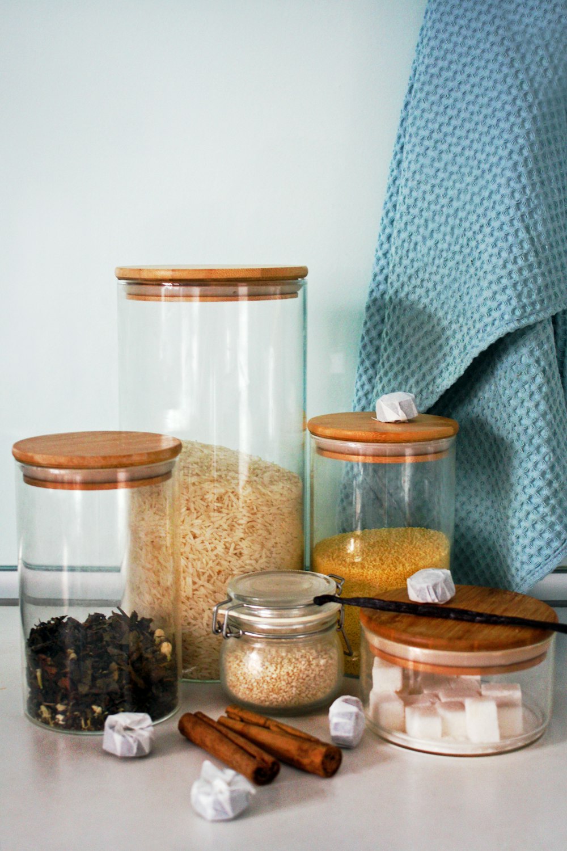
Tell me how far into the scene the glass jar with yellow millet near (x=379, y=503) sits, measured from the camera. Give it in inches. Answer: Maybe 34.6 inches.
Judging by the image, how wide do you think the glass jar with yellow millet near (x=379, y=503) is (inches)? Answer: I'd estimate 3.6 inches.
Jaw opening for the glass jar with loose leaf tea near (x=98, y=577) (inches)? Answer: My estimate is 3.7 inches.
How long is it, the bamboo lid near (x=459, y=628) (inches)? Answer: It's 4.4 inches long.
